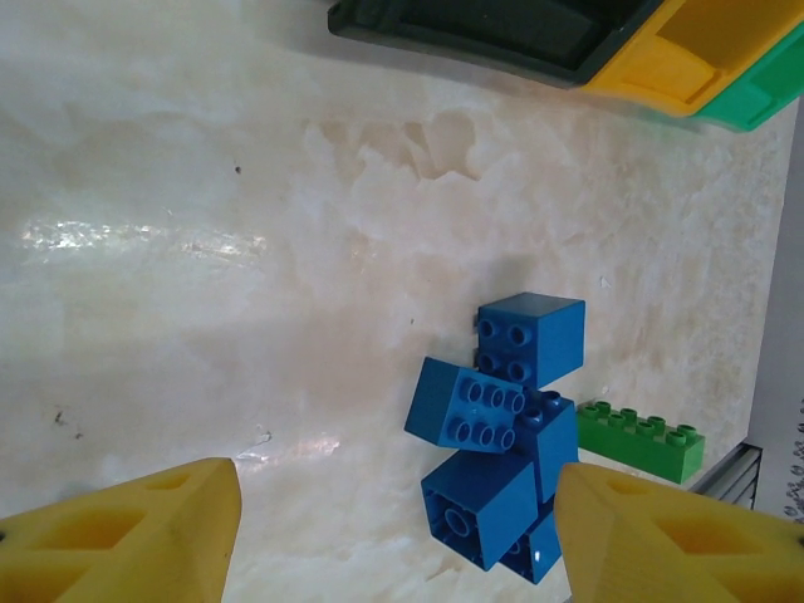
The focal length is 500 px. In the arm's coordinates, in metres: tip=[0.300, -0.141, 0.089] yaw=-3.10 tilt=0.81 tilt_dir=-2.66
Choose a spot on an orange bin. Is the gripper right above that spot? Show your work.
Orange bin: pixel (707, 57)
Where the gripper would land: (224, 393)
Error right in the image ≈ 0.249 m
Error up in the image ≈ 0.141 m
Image right, in the arm's axes = (cos(yaw), sin(yaw)) = (cos(-3.10), sin(-3.10)) = (-0.999, -0.042)
Image up, in the arm's axes = (-sin(yaw), cos(yaw)) = (0.042, -0.999)
Move = error right · image right + error up · image up = 0.249 · (-0.999, -0.042) + 0.141 · (0.042, -0.999) = (-0.243, -0.151) m
Goal = tip + move = (0.300, -0.141) + (-0.243, -0.151) = (0.057, -0.292) m
Distance to move = √((-0.243)² + (-0.151)²) = 0.286 m
Lined up (within 0.02 m)? 0.286 ≥ 0.02, so no
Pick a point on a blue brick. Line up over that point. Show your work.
Blue brick: pixel (465, 408)
Where the gripper would land: (224, 393)
Error right in the image ≈ 0.089 m
Error up in the image ≈ -0.021 m
Image right, in the arm's axes = (cos(yaw), sin(yaw)) = (cos(-3.10), sin(-3.10)) = (-0.999, -0.042)
Image up, in the arm's axes = (-sin(yaw), cos(yaw)) = (0.042, -0.999)
Move = error right · image right + error up · image up = 0.089 · (-0.999, -0.042) + (-0.021) · (0.042, -0.999) = (-0.090, 0.017) m
Goal = tip + move = (0.300, -0.141) + (-0.090, 0.017) = (0.210, -0.124) m
Distance to move = √((-0.090)² + 0.017²) = 0.092 m
Lined up before moving (within 0.02 m)? 0.092 ≥ 0.02, so no
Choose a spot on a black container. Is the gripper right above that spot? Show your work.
Black container: pixel (557, 43)
Where the gripper would land: (224, 393)
Error right in the image ≈ 0.107 m
Error up in the image ≈ 0.115 m
Image right, in the arm's axes = (cos(yaw), sin(yaw)) = (cos(-3.10), sin(-3.10)) = (-0.999, -0.042)
Image up, in the arm's axes = (-sin(yaw), cos(yaw)) = (0.042, -0.999)
Move = error right · image right + error up · image up = 0.107 · (-0.999, -0.042) + 0.115 · (0.042, -0.999) = (-0.102, -0.119) m
Goal = tip + move = (0.300, -0.141) + (-0.102, -0.119) = (0.198, -0.260) m
Distance to move = √((-0.102)² + (-0.119)²) = 0.157 m
Lined up (within 0.02 m)? 0.157 ≥ 0.02, so no
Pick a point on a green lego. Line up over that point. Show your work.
Green lego: pixel (657, 449)
Where the gripper would land: (224, 393)
Error right in the image ≈ 0.219 m
Error up in the image ≈ -0.068 m
Image right, in the arm's axes = (cos(yaw), sin(yaw)) = (cos(-3.10), sin(-3.10)) = (-0.999, -0.042)
Image up, in the arm's axes = (-sin(yaw), cos(yaw)) = (0.042, -0.999)
Move = error right · image right + error up · image up = 0.219 · (-0.999, -0.042) + (-0.068) · (0.042, -0.999) = (-0.222, 0.059) m
Goal = tip + move = (0.300, -0.141) + (-0.222, 0.059) = (0.078, -0.082) m
Distance to move = √((-0.222)² + 0.059²) = 0.230 m
Lined up before moving (within 0.02 m)? 0.230 ≥ 0.02, so no
